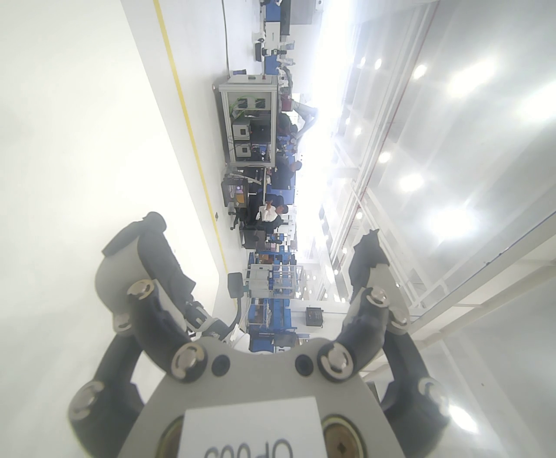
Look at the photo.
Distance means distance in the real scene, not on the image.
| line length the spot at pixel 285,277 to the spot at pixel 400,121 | 18.4 ft. |
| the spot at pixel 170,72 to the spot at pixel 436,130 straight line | 16.8 ft. |
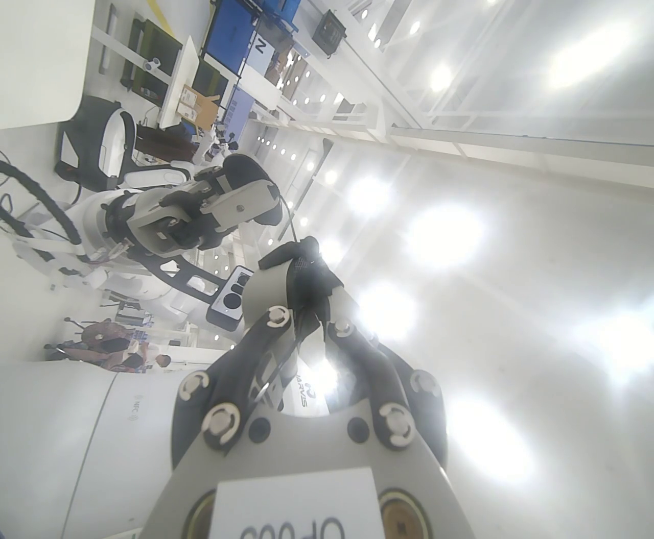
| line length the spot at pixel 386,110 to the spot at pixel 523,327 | 15.7 ft. |
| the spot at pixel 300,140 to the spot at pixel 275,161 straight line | 3.4 ft. |
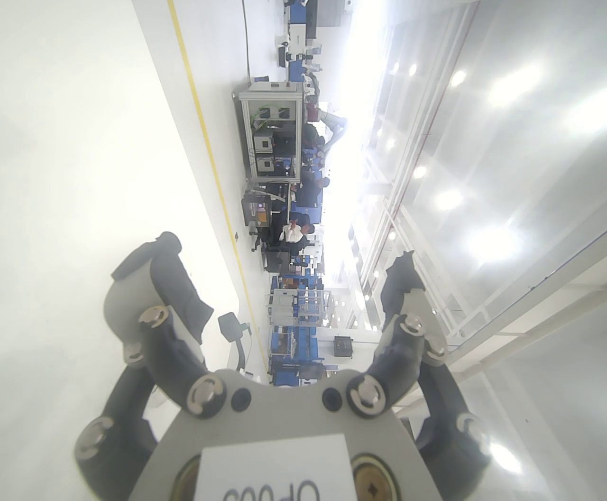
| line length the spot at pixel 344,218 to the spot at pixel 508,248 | 13.4 ft. |
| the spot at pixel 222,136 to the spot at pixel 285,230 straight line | 6.2 ft. |
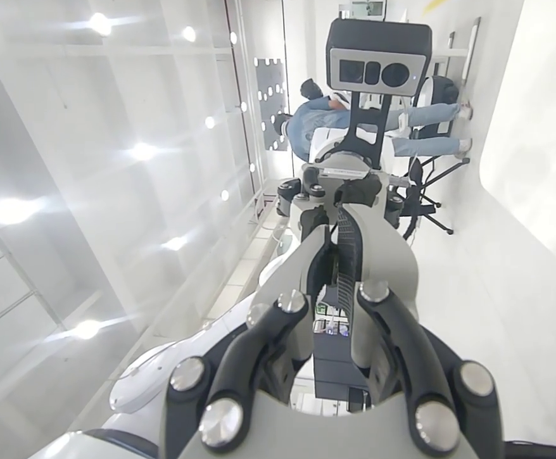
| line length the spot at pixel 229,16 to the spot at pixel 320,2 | 6.6 ft. |
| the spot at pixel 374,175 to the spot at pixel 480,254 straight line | 6.5 ft. |
